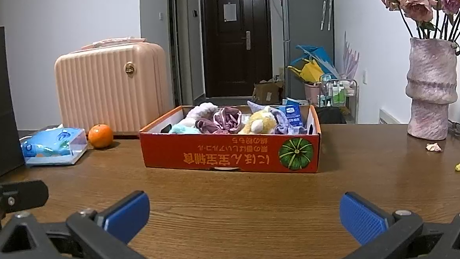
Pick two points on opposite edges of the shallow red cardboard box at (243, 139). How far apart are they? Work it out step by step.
Real size ≈ 32.0 cm
Opposite edges: (140, 139), (320, 139)
Size in pixels = 320 - 140 = 180 px
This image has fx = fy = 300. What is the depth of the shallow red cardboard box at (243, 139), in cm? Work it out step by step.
Distance = focal length · real size / size in pixels = 300 · 32.0 / 180 = 53.3 cm
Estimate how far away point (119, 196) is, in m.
0.428
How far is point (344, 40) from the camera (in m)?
2.480
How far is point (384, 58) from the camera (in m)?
1.482
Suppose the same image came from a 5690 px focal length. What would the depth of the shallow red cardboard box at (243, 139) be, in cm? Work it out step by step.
Distance = focal length · real size / size in pixels = 5690 · 32.0 / 180 = 1011.6 cm
